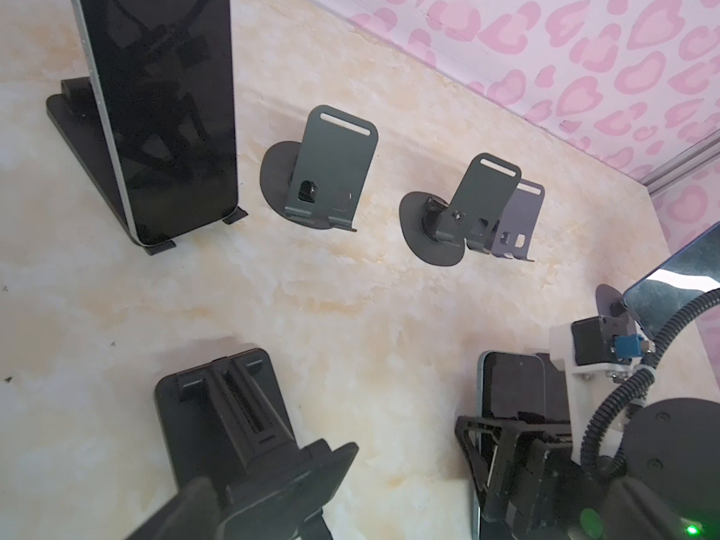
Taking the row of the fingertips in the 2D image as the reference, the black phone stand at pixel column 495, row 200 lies above it.
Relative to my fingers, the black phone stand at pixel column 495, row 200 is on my right.
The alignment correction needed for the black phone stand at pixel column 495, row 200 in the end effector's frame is 0.085 m right and 0.028 m down.
